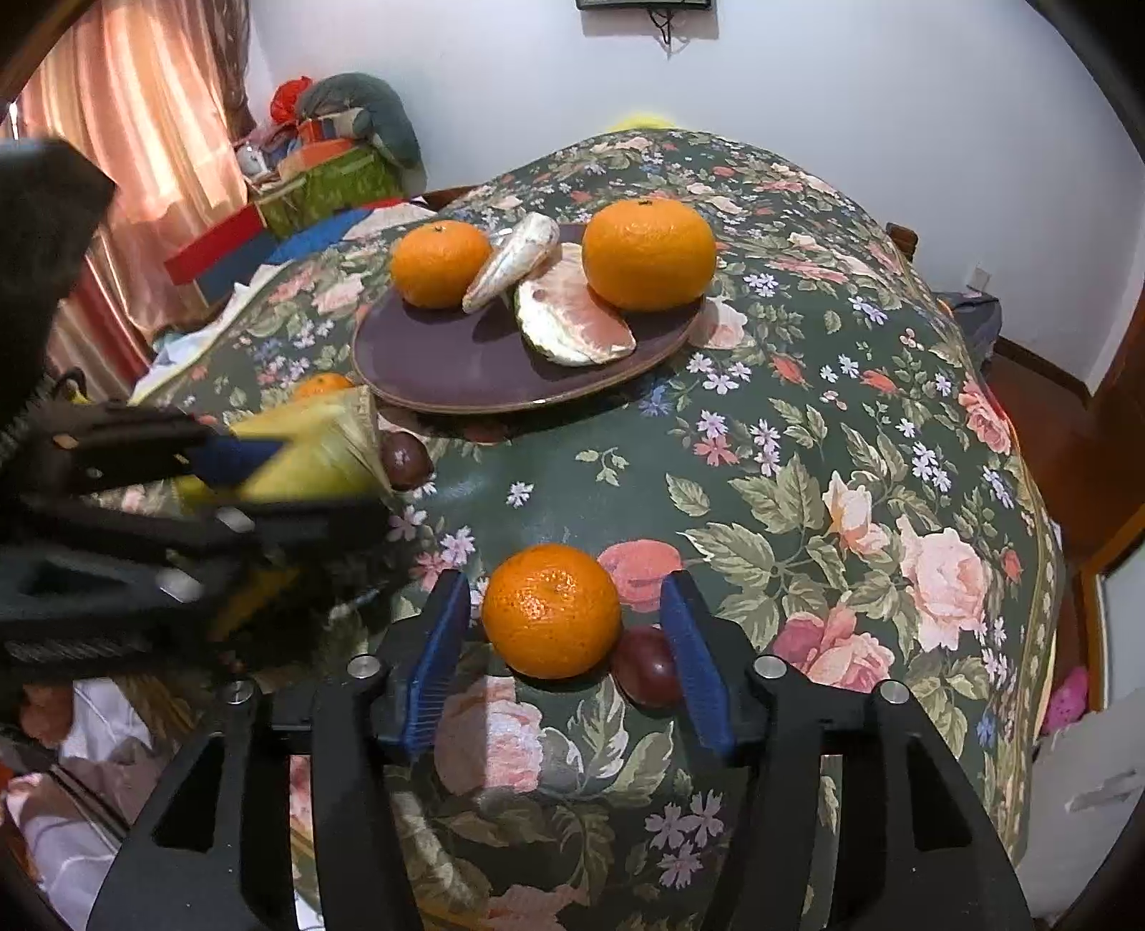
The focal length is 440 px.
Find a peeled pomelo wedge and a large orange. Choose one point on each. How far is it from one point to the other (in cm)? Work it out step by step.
Peeled pomelo wedge: pixel (562, 318), depth ≈ 19.8 cm
Large orange: pixel (550, 609), depth ≈ 10.5 cm
Gap across the image ≈ 10.5 cm
Depth gap = 19.8 - 10.5 = 9.3 cm
Total distance = √(gap across the image² + depth gap²) = √(10.5² + 9.3²) = 14.0 cm
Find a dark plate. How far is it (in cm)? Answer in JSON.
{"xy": [423, 360], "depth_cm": 22.1}
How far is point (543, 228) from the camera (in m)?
0.217
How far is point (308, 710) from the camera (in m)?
0.064
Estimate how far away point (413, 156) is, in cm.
131.7
